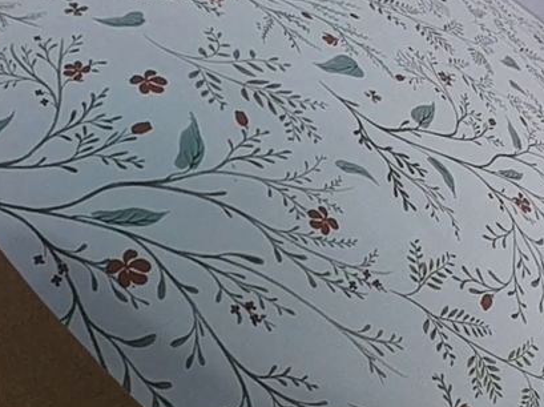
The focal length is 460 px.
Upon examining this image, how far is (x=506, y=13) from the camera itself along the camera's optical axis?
0.46 metres

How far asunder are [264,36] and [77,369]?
219mm

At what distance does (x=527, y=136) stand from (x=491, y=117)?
4.2cm

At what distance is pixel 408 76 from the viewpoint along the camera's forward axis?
0.29 meters

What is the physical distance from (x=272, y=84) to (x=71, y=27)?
0.366 ft

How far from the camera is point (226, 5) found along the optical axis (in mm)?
261

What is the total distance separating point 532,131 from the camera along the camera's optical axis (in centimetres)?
33.2

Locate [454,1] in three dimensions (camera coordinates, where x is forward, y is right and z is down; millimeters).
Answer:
(407, 188, -203)

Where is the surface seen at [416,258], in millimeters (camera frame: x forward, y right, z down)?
(214, 71, 26)

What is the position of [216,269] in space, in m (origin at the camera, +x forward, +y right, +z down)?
(0.173, -0.021, 0.025)

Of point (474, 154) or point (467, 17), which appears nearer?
point (474, 154)

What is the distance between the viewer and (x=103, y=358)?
14.0 cm

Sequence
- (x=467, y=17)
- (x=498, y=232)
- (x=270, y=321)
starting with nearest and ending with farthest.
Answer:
(x=270, y=321) → (x=498, y=232) → (x=467, y=17)

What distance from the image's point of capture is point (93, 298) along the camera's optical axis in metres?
0.15

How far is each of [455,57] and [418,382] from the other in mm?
264

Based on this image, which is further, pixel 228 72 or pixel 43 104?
pixel 228 72

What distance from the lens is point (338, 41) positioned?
0.28 m

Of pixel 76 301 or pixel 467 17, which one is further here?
pixel 467 17

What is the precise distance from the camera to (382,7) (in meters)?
0.33

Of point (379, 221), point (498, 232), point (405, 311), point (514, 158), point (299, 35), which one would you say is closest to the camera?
point (405, 311)

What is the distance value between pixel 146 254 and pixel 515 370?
7.57 inches

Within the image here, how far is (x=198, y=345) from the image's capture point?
155 millimetres

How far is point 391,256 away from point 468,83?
193 millimetres
